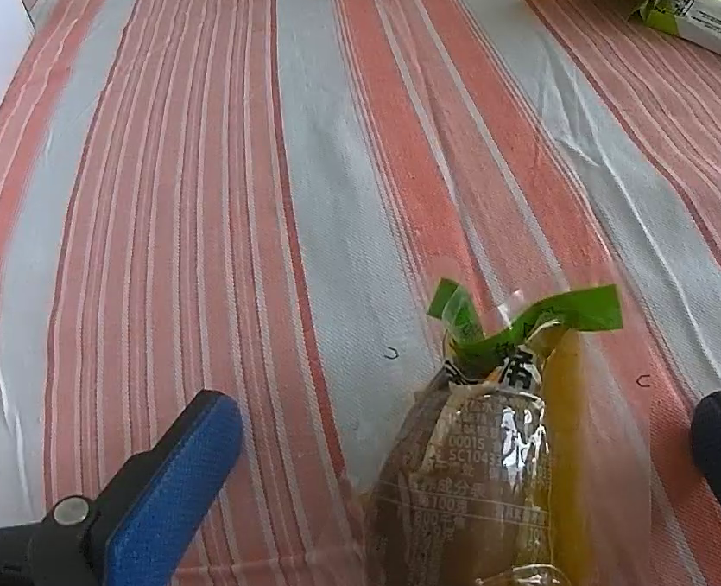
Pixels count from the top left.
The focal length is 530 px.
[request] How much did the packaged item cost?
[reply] The photo doesn't show a price, so I can't tell what it cost.
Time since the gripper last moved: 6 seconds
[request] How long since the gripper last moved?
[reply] The gripper last moved 6 seconds ago.
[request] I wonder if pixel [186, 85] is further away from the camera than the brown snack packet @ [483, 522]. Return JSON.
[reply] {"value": true}
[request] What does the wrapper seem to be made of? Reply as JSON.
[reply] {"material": "plastic"}
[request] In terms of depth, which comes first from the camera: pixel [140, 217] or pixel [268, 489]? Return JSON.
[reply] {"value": "pixel [268, 489]"}
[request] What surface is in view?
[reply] It is a surface covered with a striped cloth.
